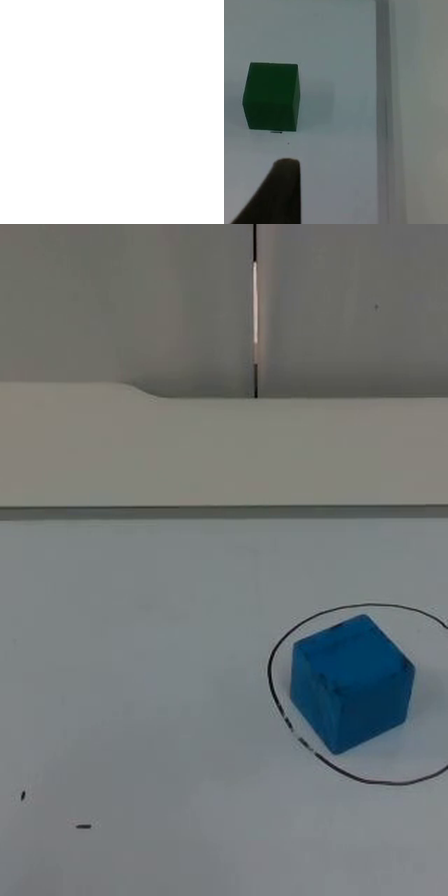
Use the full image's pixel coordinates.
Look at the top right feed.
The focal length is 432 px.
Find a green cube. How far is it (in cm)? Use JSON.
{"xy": [271, 95], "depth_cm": 39.9}
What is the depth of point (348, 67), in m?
0.49
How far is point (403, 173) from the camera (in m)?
0.40
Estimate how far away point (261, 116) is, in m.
0.41
